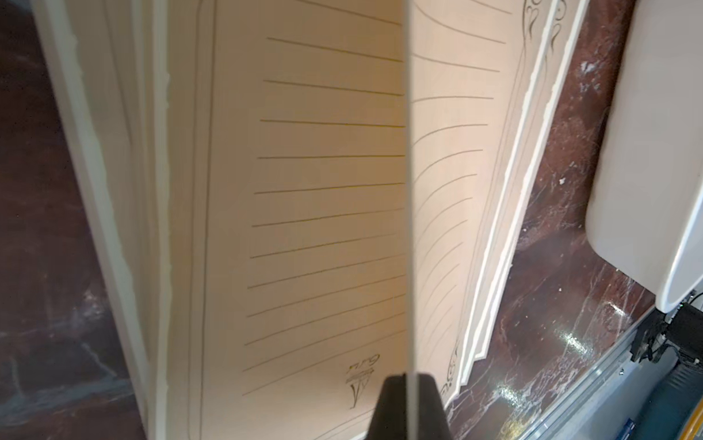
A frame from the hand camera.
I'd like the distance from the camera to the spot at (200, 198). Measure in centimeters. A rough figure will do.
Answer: Approx. 13 cm.
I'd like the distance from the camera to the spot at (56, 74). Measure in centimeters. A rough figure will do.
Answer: Approx. 10 cm.
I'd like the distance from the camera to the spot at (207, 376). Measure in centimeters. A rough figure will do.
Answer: Approx. 16 cm.
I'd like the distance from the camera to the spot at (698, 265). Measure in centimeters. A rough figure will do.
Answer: Approx. 28 cm.
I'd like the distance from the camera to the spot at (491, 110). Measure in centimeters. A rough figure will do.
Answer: Approx. 18 cm.
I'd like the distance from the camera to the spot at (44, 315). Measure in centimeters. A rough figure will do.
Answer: Approx. 12 cm.
